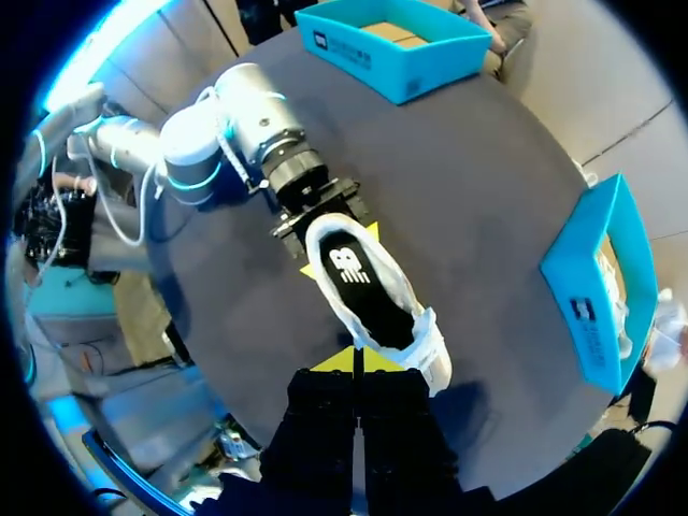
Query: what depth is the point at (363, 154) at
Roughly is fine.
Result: 36 centimetres
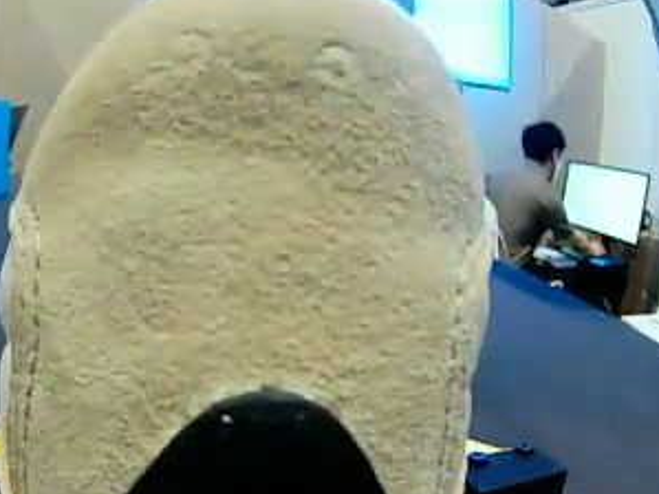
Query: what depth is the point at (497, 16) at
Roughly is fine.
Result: 156 centimetres
